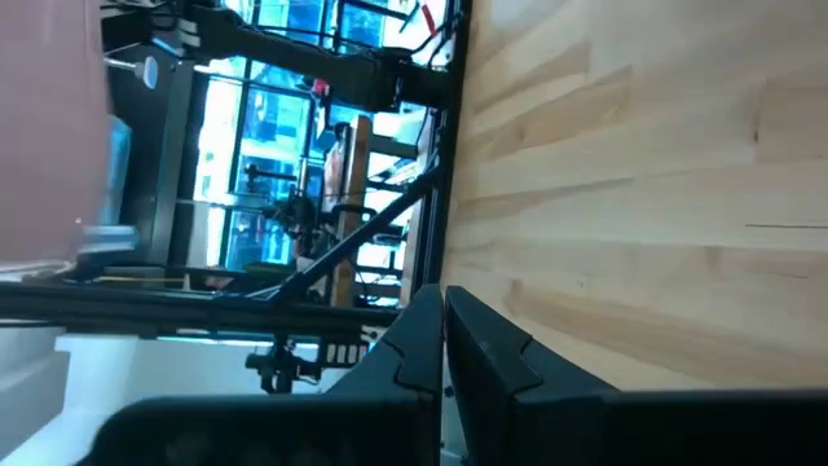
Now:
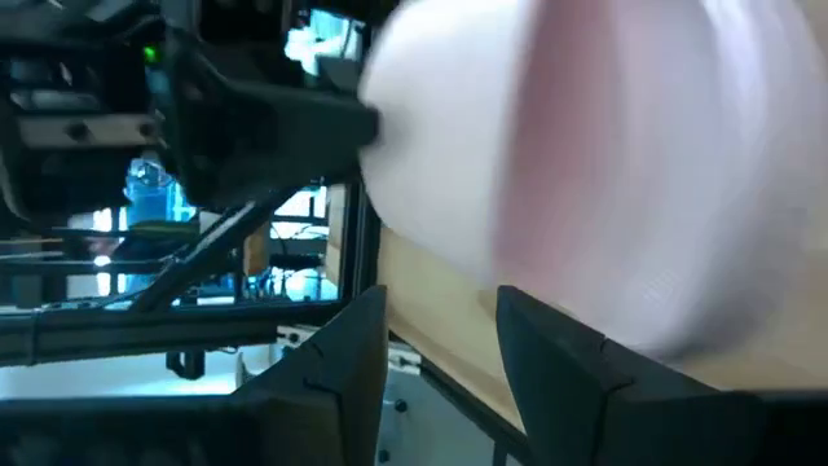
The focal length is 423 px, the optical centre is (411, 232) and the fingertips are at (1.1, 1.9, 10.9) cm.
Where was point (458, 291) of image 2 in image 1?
[493, 296]
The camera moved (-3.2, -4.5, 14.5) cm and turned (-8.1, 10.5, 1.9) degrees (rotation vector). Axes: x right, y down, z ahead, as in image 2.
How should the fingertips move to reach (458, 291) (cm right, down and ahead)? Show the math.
Match in image 1: (493, 296)
Lens distortion: small
Corrected for the turn = (493, 296) rotated by (8.1, -10.5, -1.9) degrees = (415, 234)
Shift in y = 234 - 291 = -57 px
Pixels from centre = 234 - 232 = 2 px
Depth = (focal length × move down - pixels from centre × move ahead) / shift = (423 × (-4.5) - 2 × 14.5) / (-57) = (-1903.5 - 29) / (-57) = -1932.5 / (-57) = 33.9 cm
Right of the camera = (x - centre x) × depth / focal length = (458 - 411) × 33.9 / 423 = 3.8 cm
Down from the camera = (y - centre y) × depth / focal length = (291 - 232) × 33.9 / 423 = 4.7 cm
From the fingertips = (right, down, depth) - fingertips = (3.8, 4.7, 33.9) - (1.1, 1.9, 10.9) = (2.7, 2.8, 23.0) cm
Would closing now pinch that exact spot? no
